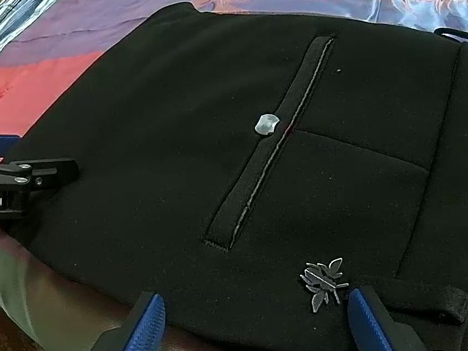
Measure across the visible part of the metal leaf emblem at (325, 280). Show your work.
Real span ~ 1.5 cm
Edges: (319, 262), (332, 301)
Apparent span = sqrt((332 - 319)**2 + (301 - 262)**2) = 41 px
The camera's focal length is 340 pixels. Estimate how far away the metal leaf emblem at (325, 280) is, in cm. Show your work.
Depth = focal length * real span / apparent span = 340 * 1.5 / 41 = 12.4 cm
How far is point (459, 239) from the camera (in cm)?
10.7
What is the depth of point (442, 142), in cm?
12.4
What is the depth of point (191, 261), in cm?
13.3
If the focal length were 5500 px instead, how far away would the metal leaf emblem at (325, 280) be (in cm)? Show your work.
Depth = focal length * real span / apparent span = 5500 * 1.5 / 41 = 201.2 cm
